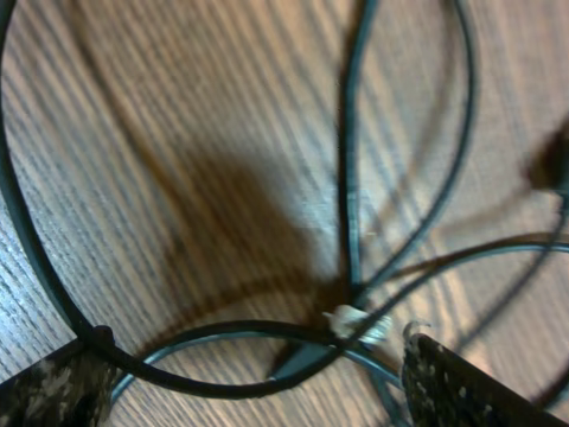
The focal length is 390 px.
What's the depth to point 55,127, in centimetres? Approx. 10.1 centimetres
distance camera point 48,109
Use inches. Approx. 3.9 inches
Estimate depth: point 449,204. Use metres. Approx. 0.136 metres
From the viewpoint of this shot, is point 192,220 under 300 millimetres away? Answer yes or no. Yes
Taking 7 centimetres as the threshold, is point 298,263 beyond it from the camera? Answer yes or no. Yes
